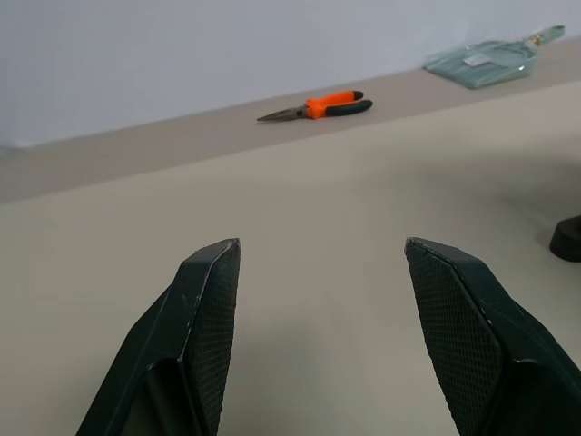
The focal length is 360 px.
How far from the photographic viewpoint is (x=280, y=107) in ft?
1.81

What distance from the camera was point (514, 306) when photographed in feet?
0.21

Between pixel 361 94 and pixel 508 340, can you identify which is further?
pixel 361 94

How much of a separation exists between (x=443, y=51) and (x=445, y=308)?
664mm

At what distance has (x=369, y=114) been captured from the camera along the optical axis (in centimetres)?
48.5

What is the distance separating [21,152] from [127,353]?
0.63 meters

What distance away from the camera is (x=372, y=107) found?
50.6 centimetres

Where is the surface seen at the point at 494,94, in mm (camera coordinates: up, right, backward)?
(173, 279, -487)

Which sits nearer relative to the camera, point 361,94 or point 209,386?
point 209,386

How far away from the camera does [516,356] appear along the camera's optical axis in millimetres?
57

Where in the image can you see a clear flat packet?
(490,62)

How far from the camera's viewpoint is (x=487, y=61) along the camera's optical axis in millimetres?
548

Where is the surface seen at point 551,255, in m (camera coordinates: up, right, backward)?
(-0.023, 0.169, -0.230)

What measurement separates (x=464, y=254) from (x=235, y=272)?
0.06 metres

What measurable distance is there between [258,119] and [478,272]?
471mm

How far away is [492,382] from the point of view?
61 mm

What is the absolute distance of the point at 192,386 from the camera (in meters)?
0.06
